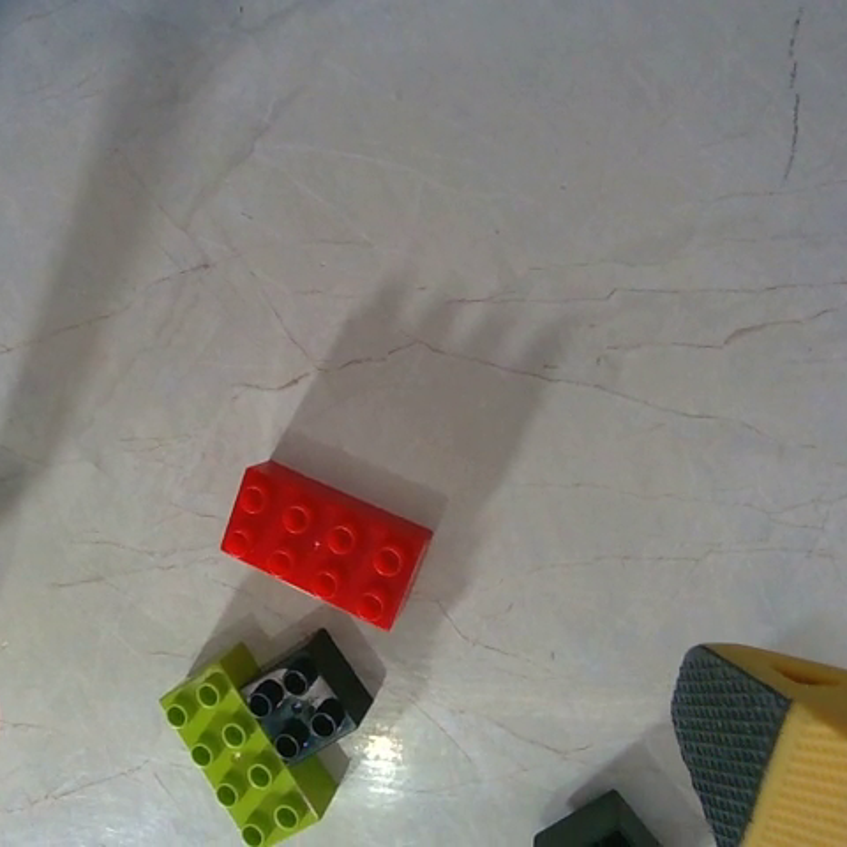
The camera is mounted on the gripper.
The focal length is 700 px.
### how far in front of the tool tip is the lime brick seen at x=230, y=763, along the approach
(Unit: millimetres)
97 millimetres from the fingertips.

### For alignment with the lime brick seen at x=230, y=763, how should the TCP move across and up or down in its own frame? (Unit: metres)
Move 0.035 metres to the left and 0.140 metres down.

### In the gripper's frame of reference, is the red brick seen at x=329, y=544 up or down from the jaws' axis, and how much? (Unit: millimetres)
The gripper's vertical error to the red brick seen at x=329, y=544, expressed in its own frame, is 58 millimetres down.

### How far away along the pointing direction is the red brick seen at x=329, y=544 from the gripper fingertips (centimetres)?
Something like 11.3 centimetres.

